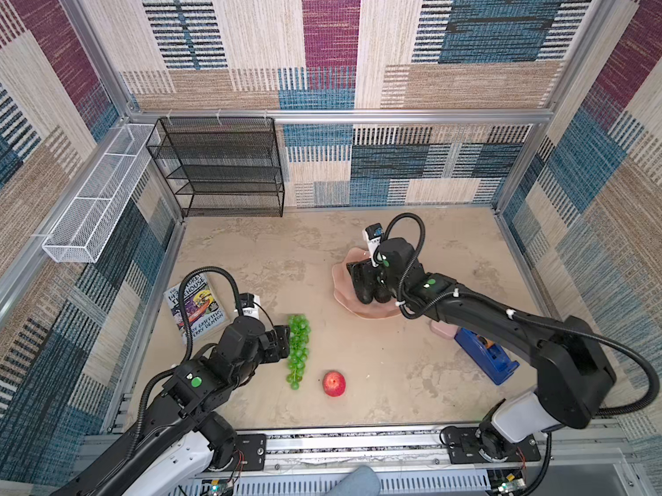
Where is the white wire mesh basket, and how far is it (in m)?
(81, 233), 0.718 m
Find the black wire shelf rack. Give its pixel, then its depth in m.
(215, 167), 1.129 m
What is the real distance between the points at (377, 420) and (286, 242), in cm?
60.7
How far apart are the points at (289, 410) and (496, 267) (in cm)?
75.5
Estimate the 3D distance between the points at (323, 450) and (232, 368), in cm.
37.6
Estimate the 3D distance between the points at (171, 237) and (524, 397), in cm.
114.9
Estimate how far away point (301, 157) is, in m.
1.110
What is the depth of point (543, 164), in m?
1.023
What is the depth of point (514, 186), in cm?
117.6
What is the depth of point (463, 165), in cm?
114.7
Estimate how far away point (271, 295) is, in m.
1.010
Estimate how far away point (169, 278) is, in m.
1.064
